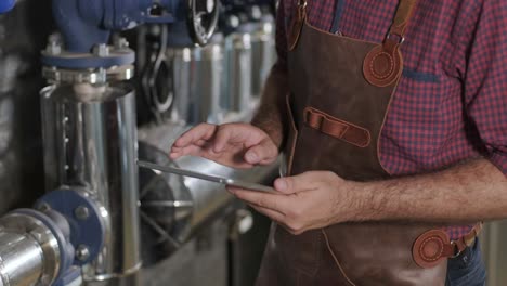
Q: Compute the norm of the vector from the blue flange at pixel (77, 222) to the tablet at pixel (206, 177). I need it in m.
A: 0.386 meters.
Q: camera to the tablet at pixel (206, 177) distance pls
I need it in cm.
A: 169.9 centimeters.
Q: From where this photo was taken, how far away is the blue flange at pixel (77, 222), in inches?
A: 78.7 inches.
